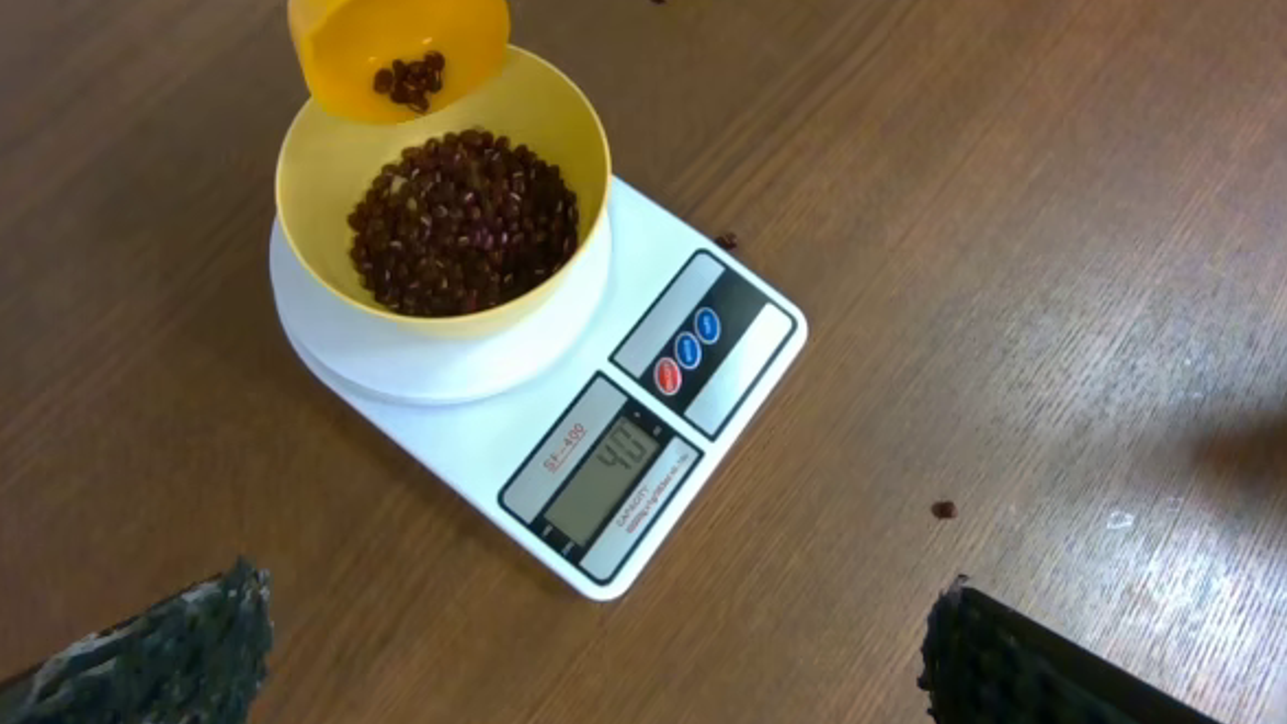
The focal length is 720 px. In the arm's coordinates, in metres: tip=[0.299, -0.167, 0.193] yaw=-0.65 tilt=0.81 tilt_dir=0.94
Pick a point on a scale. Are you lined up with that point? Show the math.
Scale: at (575, 417)
Going straight down, the gripper lands at: (613, 625)
Offset right in the image: about -0.016 m
Offset up in the image: about 0.080 m
Image right, in the arm's axes = (cos(yaw), sin(yaw)) = (cos(-0.65), sin(-0.65)) = (0.796, -0.605)
Image up, in the arm's axes = (-sin(yaw), cos(yaw)) = (0.605, 0.796)
Move = offset right * image right + offset up * image up = -0.016 * (0.796, -0.605) + 0.080 * (0.605, 0.796) = (0.036, 0.073) m
Goal = tip + move = (0.299, -0.167) + (0.036, 0.073) = (0.335, -0.094) m
Length of the move = sqrt(0.036^2 + 0.073^2) = 0.081 m
Lined up (within 0.02 m)? 0.081 >= 0.02, so no
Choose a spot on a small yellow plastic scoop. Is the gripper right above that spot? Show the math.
Small yellow plastic scoop: at (371, 16)
Going straight down, the gripper lands at: (613, 625)
Offset right in the image: about -0.068 m
Offset up in the image: about 0.158 m
Image right, in the arm's axes = (cos(yaw), sin(yaw)) = (cos(-0.65), sin(-0.65)) = (0.796, -0.605)
Image up, in the arm's axes = (-sin(yaw), cos(yaw)) = (0.605, 0.796)
Move = offset right * image right + offset up * image up = -0.068 * (0.796, -0.605) + 0.158 * (0.605, 0.796) = (0.041, 0.167) m
Goal = tip + move = (0.299, -0.167) + (0.041, 0.167) = (0.340, 0.000) m
Length of the move = sqrt(0.041^2 + 0.167^2) = 0.172 m
Lined up (within 0.02 m)? 0.172 >= 0.02, so no
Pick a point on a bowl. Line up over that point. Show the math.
Bowl: at (527, 106)
Going straight down, the gripper lands at: (613, 625)
Offset right in the image: about -0.036 m
Offset up in the image: about 0.196 m
Image right, in the arm's axes = (cos(yaw), sin(yaw)) = (cos(-0.65), sin(-0.65)) = (0.796, -0.605)
Image up, in the arm's axes = (-sin(yaw), cos(yaw)) = (0.605, 0.796)
Move = offset right * image right + offset up * image up = -0.036 * (0.796, -0.605) + 0.196 * (0.605, 0.796) = (0.090, 0.178) m
Goal = tip + move = (0.299, -0.167) + (0.090, 0.178) = (0.389, 0.011) m
Length of the move = sqrt(0.090^2 + 0.178^2) = 0.199 m
Already lined up (within 0.02 m)? 0.199 >= 0.02, so no
